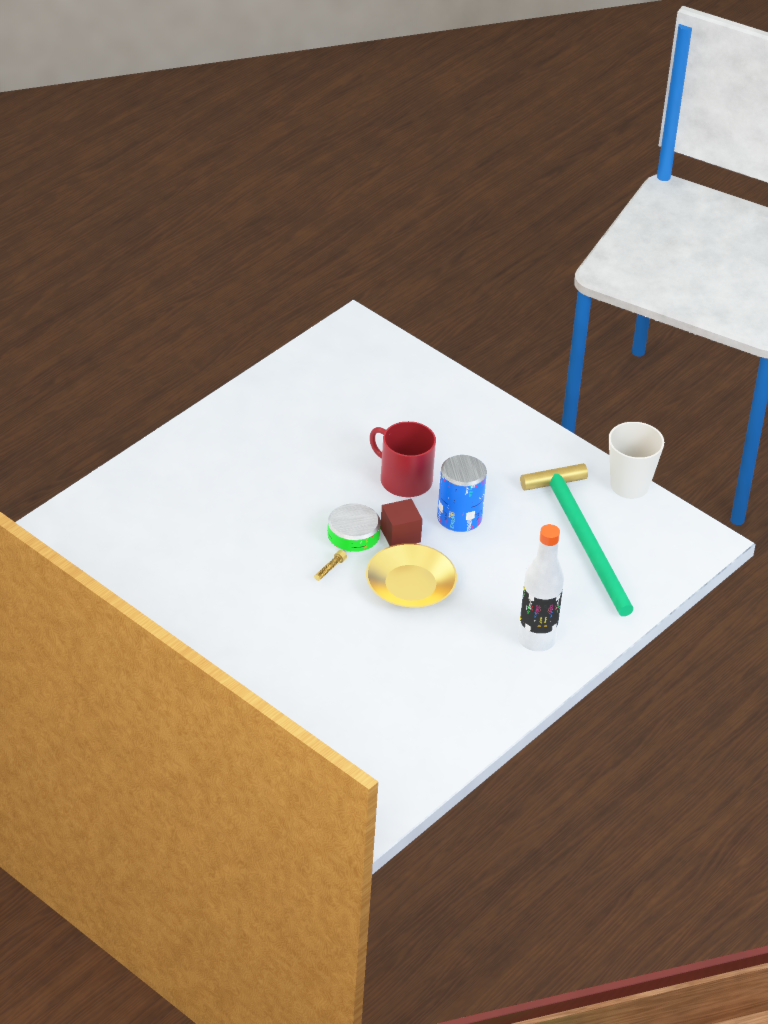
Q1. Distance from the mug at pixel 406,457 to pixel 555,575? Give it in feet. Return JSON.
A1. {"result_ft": 1.3}

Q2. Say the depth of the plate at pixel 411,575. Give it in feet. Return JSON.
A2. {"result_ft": 14.4}

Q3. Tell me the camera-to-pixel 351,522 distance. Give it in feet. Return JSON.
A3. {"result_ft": 14.5}

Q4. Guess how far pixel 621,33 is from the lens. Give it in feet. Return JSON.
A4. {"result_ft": 22.1}

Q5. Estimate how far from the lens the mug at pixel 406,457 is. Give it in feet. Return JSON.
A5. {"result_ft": 14.7}

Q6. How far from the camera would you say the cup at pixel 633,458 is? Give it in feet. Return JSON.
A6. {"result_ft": 14.7}

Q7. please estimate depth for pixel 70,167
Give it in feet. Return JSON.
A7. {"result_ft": 20.5}

